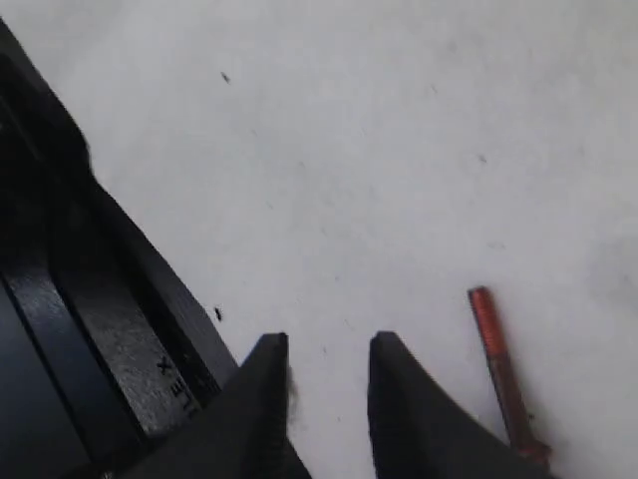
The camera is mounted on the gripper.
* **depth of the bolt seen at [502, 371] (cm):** 20
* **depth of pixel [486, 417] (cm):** 23
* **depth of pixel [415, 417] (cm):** 8
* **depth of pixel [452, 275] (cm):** 23
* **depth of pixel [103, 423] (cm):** 34
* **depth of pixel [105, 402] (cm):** 34
